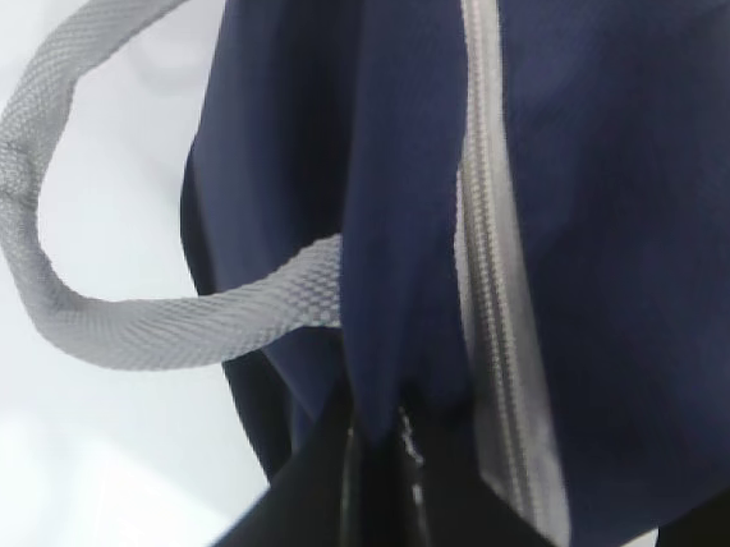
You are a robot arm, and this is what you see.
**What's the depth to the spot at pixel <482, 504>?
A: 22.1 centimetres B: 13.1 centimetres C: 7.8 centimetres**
C: 7.8 centimetres

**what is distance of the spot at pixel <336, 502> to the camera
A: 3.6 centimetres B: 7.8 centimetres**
B: 7.8 centimetres

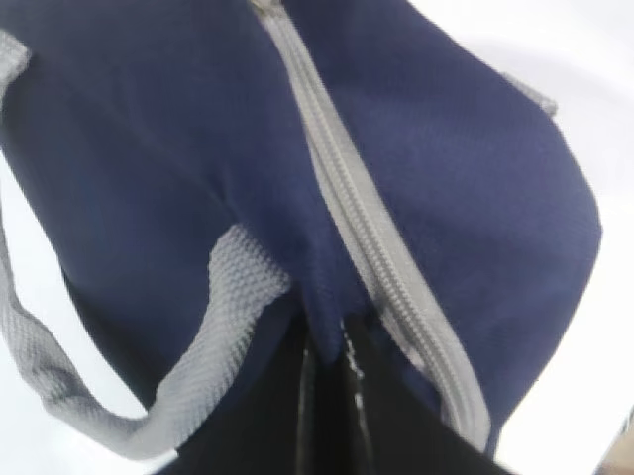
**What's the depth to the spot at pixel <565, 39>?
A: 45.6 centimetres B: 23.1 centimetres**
A: 45.6 centimetres

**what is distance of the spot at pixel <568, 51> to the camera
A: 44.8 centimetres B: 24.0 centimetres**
A: 44.8 centimetres

